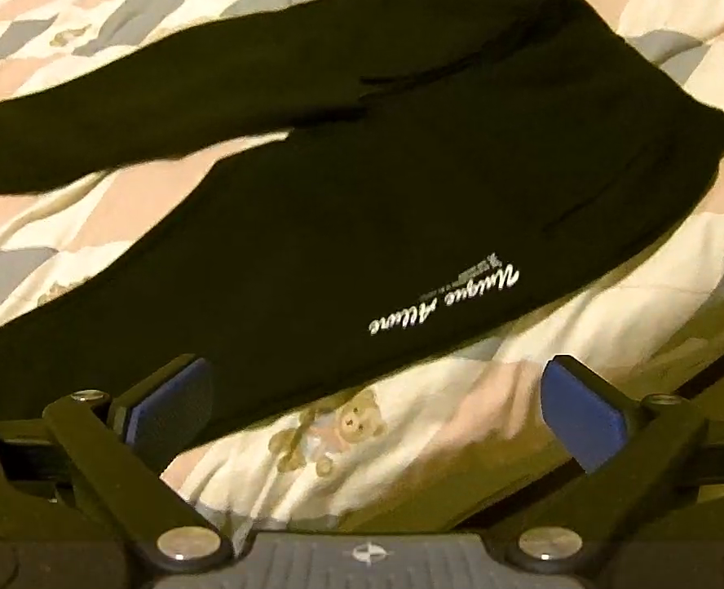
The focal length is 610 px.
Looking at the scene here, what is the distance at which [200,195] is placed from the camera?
503 millimetres

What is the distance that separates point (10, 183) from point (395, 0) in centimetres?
50.0

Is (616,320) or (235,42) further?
(235,42)

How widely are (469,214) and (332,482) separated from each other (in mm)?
213

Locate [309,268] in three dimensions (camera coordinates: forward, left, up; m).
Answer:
(0.448, 0.039, 0.019)

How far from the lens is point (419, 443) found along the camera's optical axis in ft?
1.303

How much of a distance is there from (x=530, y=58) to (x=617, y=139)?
0.424 feet

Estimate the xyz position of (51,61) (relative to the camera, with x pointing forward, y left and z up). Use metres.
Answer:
(0.762, 0.458, 0.328)

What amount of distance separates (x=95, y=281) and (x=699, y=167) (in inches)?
19.84

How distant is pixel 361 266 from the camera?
0.439m

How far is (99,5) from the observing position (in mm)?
806

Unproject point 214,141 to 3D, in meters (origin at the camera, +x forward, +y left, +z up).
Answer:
(0.570, 0.145, 0.147)

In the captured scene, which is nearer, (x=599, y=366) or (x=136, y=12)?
(x=599, y=366)

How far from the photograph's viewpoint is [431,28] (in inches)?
22.51

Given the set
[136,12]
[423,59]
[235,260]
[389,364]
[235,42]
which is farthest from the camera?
[136,12]

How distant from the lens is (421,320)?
0.406m

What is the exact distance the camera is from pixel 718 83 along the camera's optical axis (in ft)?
1.581

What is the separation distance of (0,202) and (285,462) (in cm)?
48.9

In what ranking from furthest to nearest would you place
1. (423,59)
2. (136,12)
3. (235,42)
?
(136,12) → (235,42) → (423,59)

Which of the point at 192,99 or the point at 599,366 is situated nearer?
the point at 599,366

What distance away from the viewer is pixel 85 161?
2.003 ft

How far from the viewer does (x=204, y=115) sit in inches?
23.12

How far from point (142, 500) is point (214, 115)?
1.848ft
